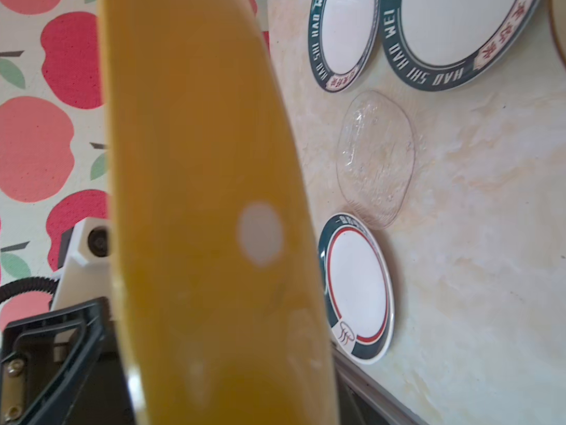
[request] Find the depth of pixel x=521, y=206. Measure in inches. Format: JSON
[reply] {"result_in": 10.8}
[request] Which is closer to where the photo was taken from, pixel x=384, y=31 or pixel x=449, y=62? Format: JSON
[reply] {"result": "pixel x=449, y=62"}
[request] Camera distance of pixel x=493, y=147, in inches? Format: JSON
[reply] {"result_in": 11.3}
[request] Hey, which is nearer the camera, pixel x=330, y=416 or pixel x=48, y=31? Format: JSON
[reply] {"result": "pixel x=330, y=416"}
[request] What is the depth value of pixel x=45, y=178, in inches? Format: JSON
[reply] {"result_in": 25.8}
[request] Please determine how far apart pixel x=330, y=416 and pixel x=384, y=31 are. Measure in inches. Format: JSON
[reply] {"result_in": 15.4}
